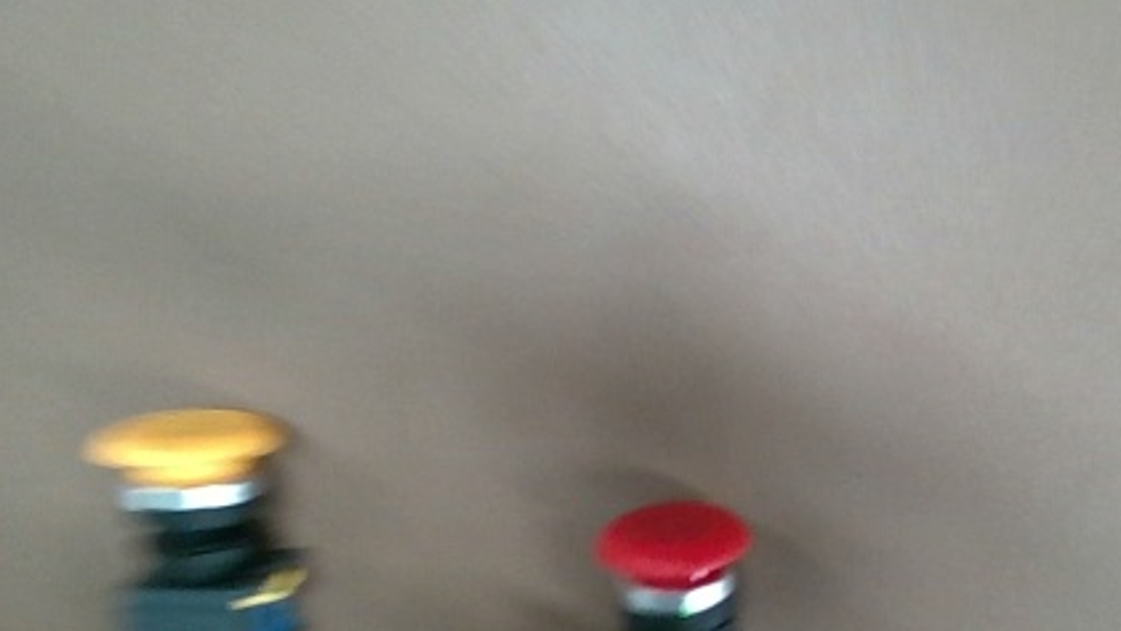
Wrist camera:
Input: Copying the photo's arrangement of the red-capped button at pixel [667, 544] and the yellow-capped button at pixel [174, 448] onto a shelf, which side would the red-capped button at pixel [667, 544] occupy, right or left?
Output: right
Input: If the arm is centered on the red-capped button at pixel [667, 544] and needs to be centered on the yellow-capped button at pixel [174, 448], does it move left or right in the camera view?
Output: left
